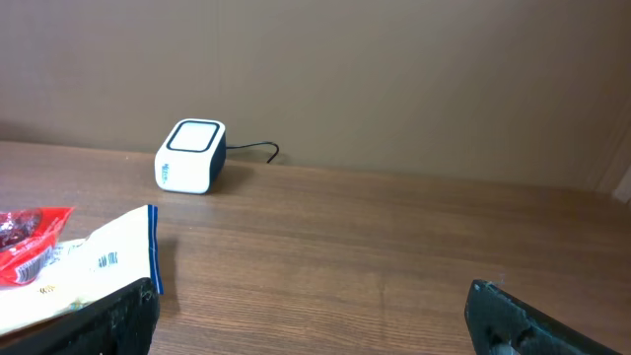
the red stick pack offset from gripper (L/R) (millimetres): left 279
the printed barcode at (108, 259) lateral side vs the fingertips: left
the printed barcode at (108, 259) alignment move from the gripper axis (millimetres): left 194, then down 125
